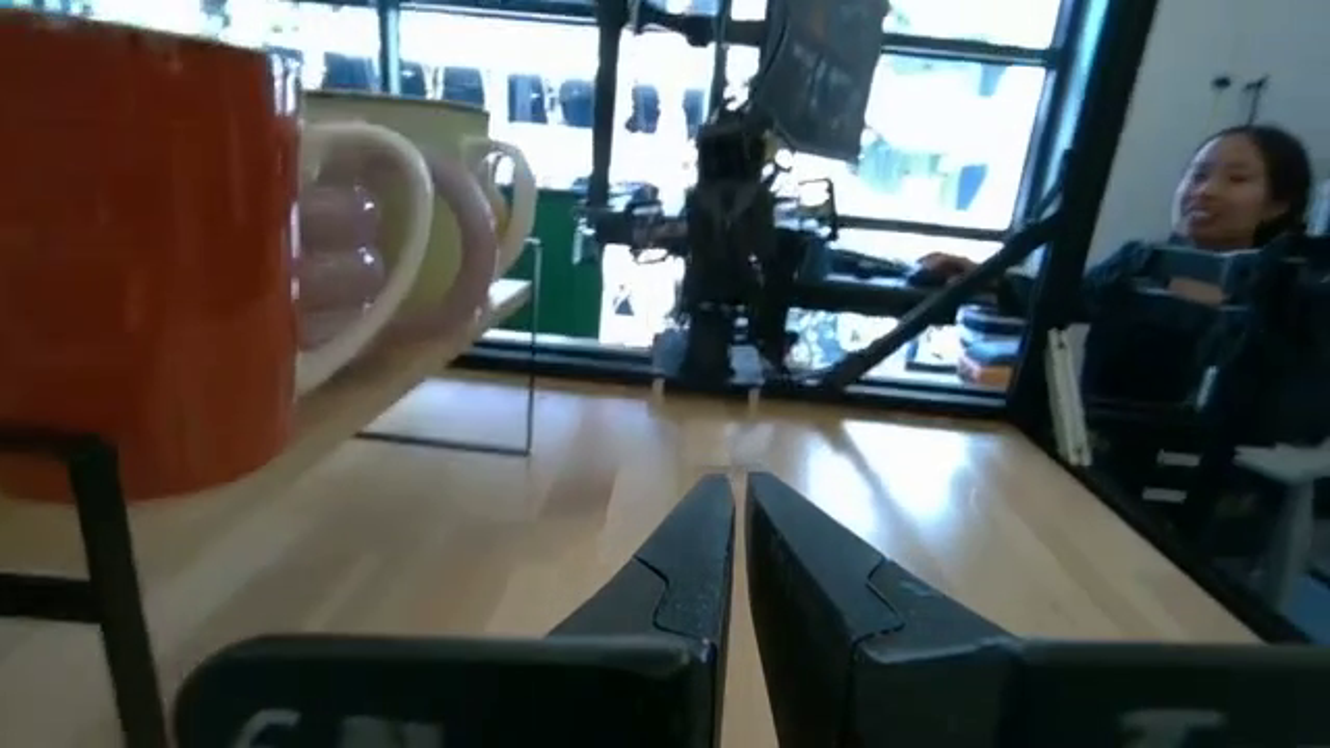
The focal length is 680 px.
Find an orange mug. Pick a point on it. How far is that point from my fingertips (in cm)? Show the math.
Where the fingertips would meet: at (733, 498), depth: about 11.0 cm
Orange mug: at (158, 156), depth: about 15.9 cm
Forward = object depth - fingertip depth = 15.9 - 11.0 = 4.9 cm
Right of the fingertips: about -13.3 cm
Down from the fingertips: about -7.3 cm
Total distance = sqrt(forward^2 + right^2 + down^2) = sqrt(4.9^2 + (-13.3)^2 + (-7.3)^2) = 15.9 cm
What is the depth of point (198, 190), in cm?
16.6
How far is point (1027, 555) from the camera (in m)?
0.49
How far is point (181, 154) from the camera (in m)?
0.16
